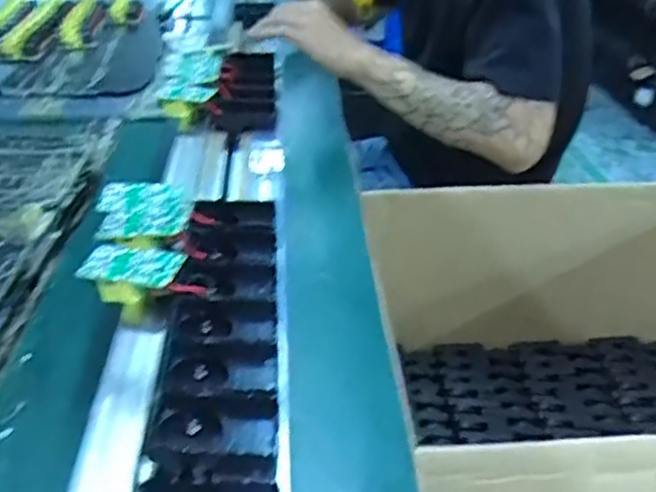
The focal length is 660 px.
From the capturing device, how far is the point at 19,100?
35.19 inches

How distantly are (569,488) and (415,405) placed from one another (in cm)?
36.5

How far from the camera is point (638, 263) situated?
34.00 inches

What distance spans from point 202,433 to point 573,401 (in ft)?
2.08

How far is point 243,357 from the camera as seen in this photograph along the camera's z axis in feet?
1.36

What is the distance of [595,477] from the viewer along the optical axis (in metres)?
0.48

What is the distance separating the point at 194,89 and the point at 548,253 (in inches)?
19.14

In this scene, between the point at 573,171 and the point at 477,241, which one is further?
the point at 573,171

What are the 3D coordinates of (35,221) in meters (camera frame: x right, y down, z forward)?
(-0.250, -0.021, 0.566)

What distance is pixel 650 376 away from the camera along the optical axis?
35.17 inches

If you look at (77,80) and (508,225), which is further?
(77,80)

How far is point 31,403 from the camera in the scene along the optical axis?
1.495 feet

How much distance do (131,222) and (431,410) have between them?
486 mm

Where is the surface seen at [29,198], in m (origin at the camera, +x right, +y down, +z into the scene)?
(-0.267, -0.042, 0.593)

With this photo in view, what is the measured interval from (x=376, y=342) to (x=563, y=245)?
0.42m

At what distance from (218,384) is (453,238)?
1.625 ft

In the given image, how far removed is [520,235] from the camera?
83.8 centimetres

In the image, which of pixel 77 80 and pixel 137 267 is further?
pixel 77 80

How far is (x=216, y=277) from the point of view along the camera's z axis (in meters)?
0.48

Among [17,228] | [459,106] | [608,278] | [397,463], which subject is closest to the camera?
[397,463]

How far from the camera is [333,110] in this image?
862 mm

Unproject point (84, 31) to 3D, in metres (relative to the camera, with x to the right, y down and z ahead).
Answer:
(-0.414, -0.365, 1.127)

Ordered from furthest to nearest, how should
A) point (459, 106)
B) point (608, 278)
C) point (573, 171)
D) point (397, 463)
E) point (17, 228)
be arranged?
point (573, 171) → point (608, 278) → point (459, 106) → point (17, 228) → point (397, 463)
